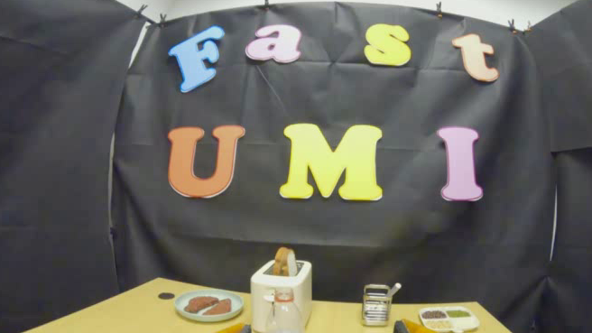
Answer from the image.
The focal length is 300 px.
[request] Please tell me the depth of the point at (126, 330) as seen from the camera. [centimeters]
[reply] 55.7 cm
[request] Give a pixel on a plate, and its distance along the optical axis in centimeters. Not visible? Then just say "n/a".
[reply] (210, 318), 65.0 cm
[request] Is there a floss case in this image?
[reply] no
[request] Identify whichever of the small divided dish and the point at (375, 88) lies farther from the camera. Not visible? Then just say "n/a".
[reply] the point at (375, 88)
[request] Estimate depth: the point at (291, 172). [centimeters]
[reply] 106.5 cm
